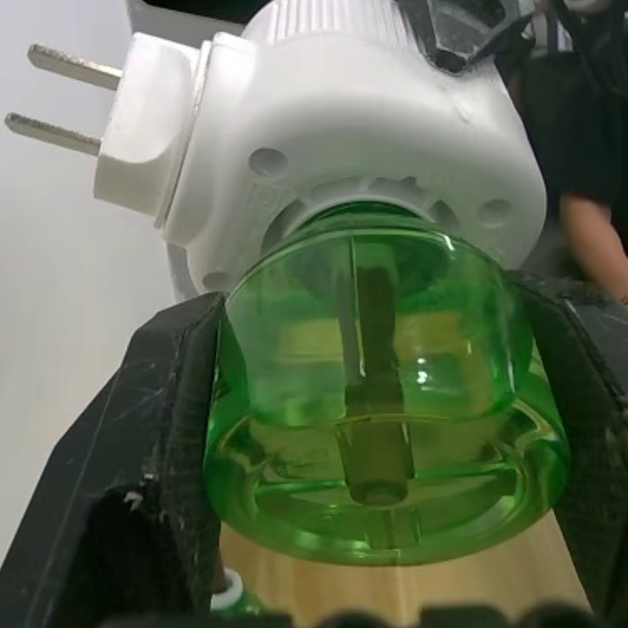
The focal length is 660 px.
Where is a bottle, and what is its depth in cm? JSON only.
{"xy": [384, 431], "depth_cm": 7.6}
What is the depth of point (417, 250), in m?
0.087
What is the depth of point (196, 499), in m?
0.074
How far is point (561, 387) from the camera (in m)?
0.079
